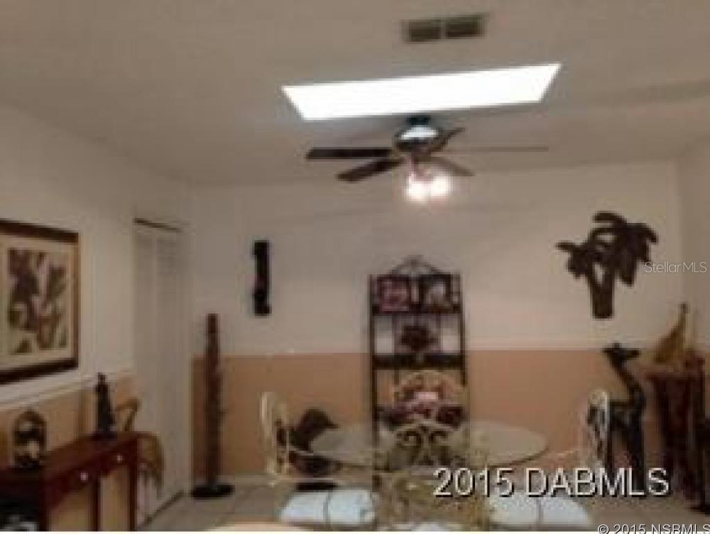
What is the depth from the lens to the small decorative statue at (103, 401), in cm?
372.7
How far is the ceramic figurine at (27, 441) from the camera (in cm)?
309.4
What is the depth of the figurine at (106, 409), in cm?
372.7
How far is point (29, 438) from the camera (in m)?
3.04
